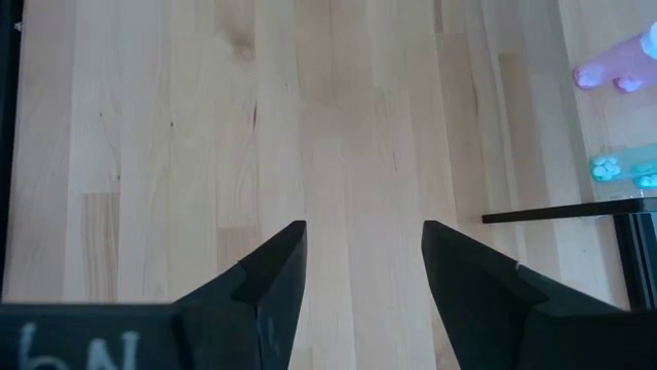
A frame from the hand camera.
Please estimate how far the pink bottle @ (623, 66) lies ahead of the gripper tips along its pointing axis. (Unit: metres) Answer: approximately 0.186 metres
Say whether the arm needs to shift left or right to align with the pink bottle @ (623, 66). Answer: right
